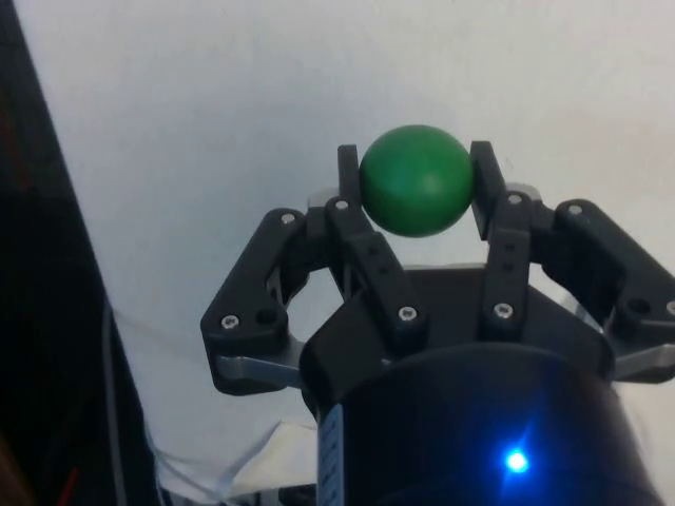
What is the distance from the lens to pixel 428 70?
0.39 m

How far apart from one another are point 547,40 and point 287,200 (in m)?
0.20

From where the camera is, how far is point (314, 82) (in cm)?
39.9

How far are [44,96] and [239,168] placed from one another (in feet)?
0.44

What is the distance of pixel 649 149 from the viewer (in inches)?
16.02

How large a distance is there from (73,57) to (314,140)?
15.8 cm

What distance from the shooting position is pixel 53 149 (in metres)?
1.36

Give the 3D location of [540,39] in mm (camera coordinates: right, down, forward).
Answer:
(115, -129, 370)

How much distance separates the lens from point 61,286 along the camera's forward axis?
1314mm

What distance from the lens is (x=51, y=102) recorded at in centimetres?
42.6

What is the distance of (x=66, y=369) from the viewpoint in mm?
1144

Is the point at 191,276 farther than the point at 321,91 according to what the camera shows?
Yes

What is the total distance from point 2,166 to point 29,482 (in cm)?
81.9

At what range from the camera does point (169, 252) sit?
499 millimetres

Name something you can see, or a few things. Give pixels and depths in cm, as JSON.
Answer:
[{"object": "green ball", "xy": [417, 181], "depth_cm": 19.8}]

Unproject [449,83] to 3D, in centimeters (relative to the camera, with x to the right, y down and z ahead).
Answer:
(6.7, -11.0, 39.1)

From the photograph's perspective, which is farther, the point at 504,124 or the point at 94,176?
the point at 94,176

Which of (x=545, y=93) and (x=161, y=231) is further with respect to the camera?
(x=161, y=231)
